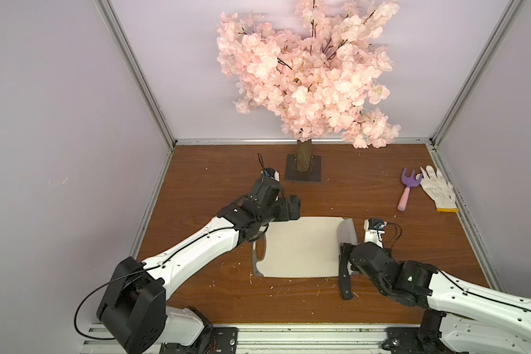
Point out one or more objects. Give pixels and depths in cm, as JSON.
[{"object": "aluminium front rail", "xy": [253, 343], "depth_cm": 76.2}, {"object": "pink cherry blossom tree", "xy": [322, 76], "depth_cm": 65.9}, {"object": "purple pink garden fork", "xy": [411, 181], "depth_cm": 107.5}, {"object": "dark metal tree base plate", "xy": [292, 172], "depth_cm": 112.5}, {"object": "white work glove yellow cuff", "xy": [443, 193], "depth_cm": 105.4}]
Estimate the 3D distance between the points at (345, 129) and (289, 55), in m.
0.247
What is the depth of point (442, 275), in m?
0.544
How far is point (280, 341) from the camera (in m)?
0.763
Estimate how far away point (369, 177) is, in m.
1.111
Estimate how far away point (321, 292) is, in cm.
83.7
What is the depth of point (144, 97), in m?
1.054
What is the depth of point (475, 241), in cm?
96.7
